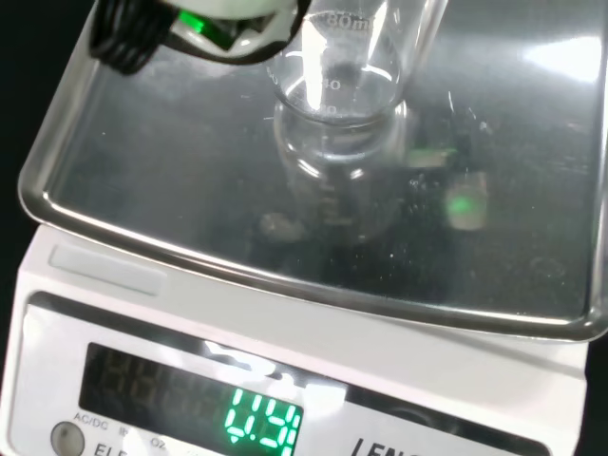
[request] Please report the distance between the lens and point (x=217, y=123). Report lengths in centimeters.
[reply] 19.6 centimeters.
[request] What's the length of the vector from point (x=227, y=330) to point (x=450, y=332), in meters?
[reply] 0.071 meters.
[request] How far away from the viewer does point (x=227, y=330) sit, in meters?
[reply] 0.189 meters.
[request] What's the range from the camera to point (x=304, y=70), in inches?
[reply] 7.8 inches.
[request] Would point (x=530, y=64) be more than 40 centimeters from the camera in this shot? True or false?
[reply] False.
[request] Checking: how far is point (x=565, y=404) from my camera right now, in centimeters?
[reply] 17.7 centimeters.
